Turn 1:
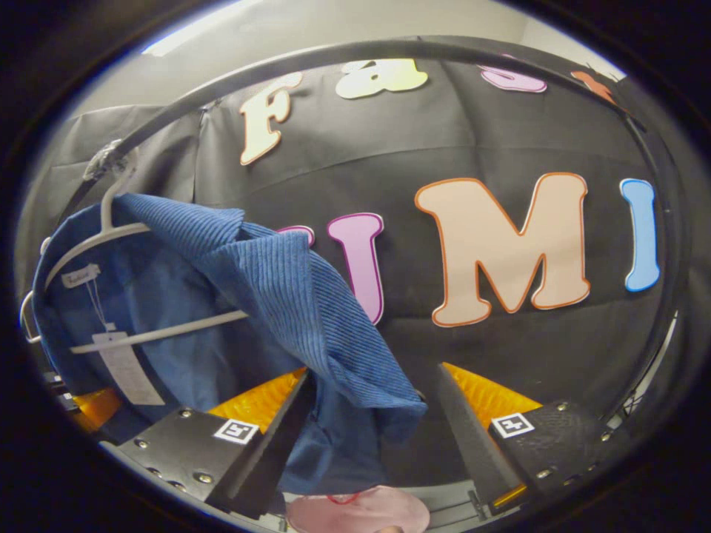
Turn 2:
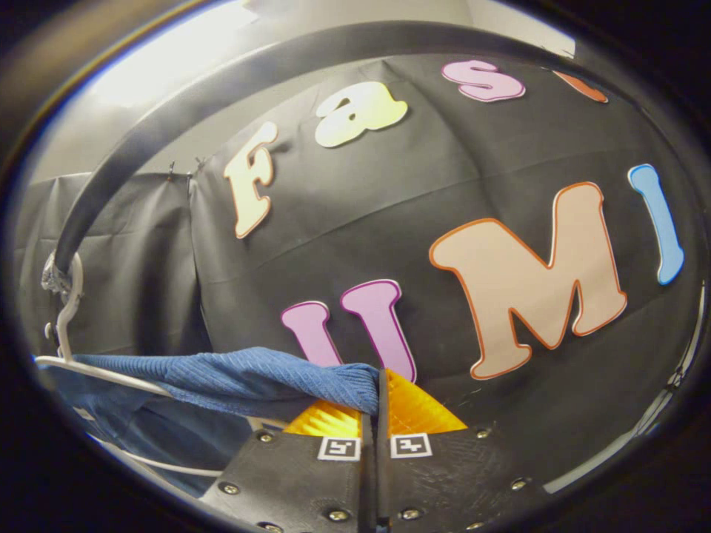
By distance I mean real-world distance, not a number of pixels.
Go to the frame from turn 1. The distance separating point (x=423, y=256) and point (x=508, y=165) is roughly 27.1cm.
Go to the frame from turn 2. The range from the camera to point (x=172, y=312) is 53.6cm.
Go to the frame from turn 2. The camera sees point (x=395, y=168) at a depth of 41.9cm.
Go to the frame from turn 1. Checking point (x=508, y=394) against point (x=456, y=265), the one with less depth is point (x=508, y=394).
